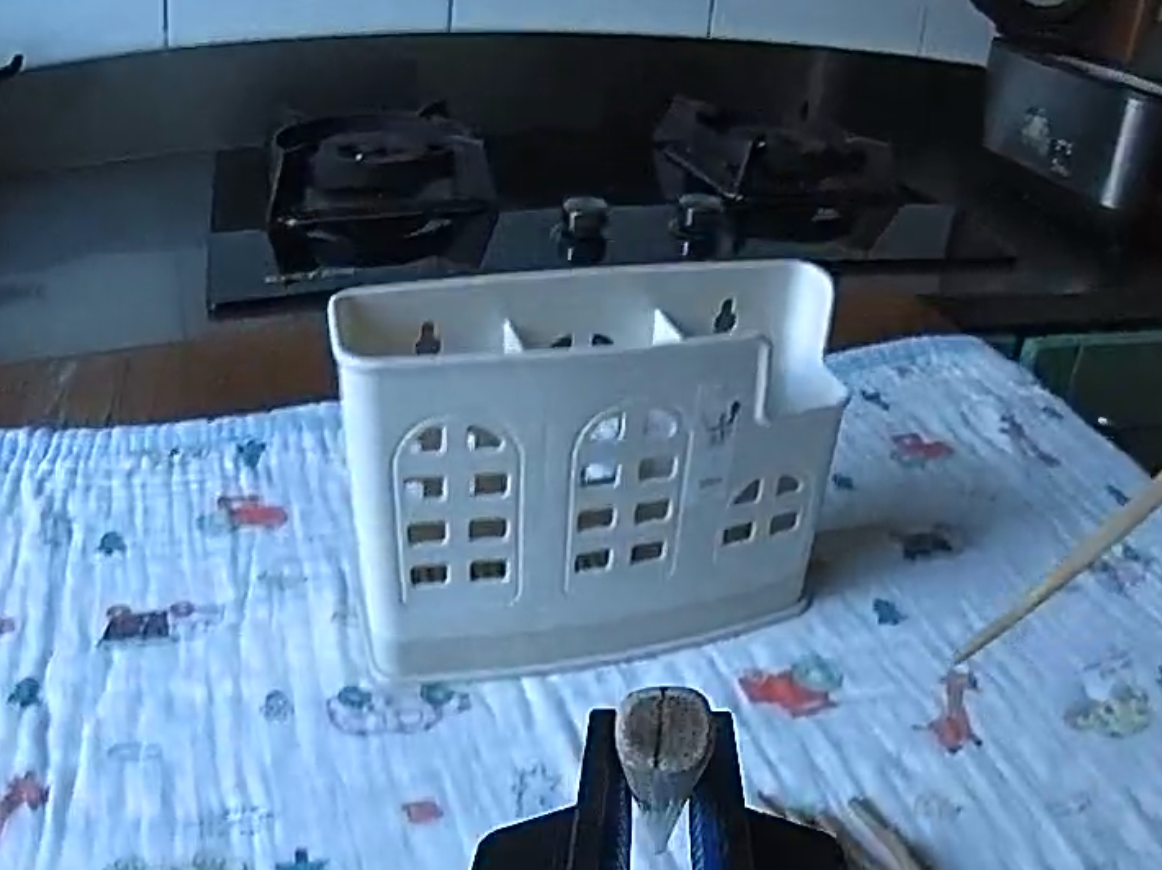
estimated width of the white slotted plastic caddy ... 7.3 inches.
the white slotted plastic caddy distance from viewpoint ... 14.0 inches.
